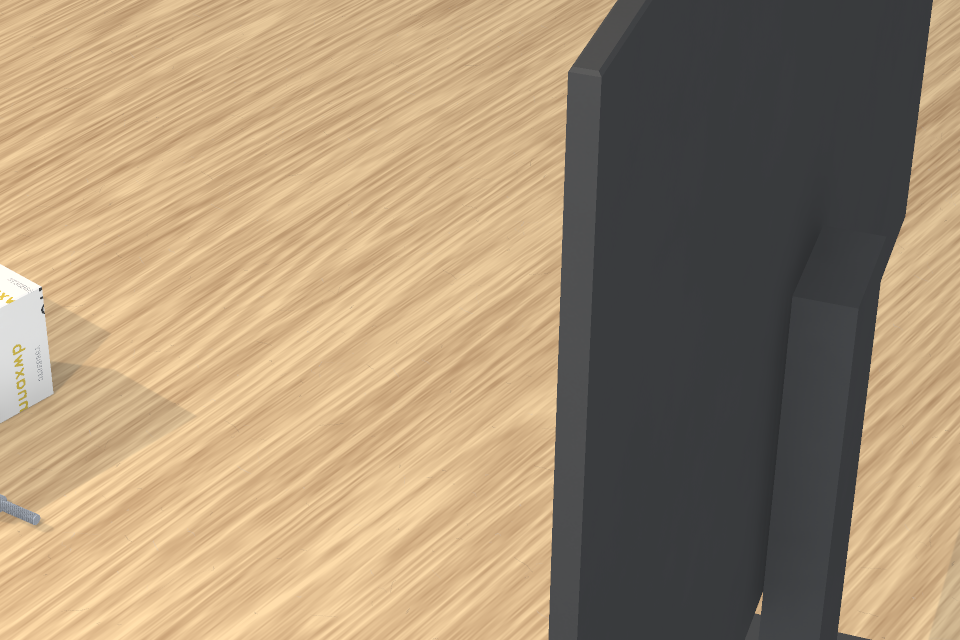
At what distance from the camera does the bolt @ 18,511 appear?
120 cm
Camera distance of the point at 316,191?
150 cm
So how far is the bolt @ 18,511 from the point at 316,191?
37 cm
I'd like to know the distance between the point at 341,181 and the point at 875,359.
37 cm
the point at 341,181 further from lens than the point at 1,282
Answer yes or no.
yes
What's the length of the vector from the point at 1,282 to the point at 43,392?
7 cm
